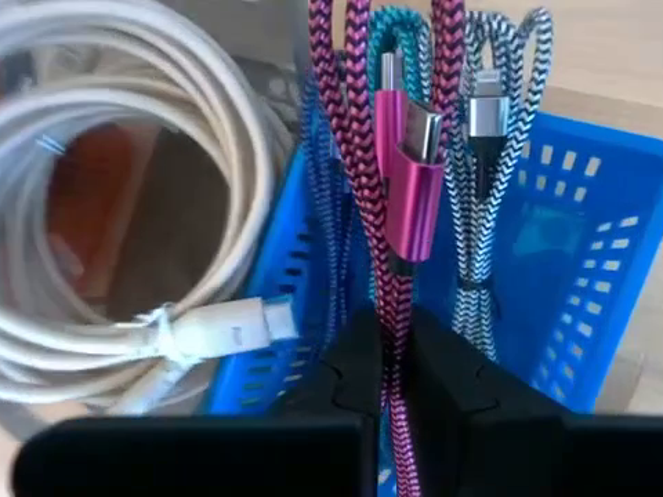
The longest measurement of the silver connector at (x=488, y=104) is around 0.6in.
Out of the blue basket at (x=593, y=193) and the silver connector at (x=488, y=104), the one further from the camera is the blue basket.
